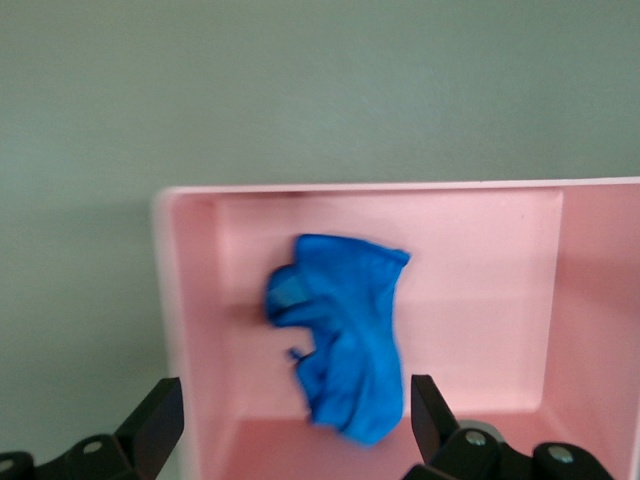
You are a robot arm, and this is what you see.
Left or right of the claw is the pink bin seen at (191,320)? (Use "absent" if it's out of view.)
Left
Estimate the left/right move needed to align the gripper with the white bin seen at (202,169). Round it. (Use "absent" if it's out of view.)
absent
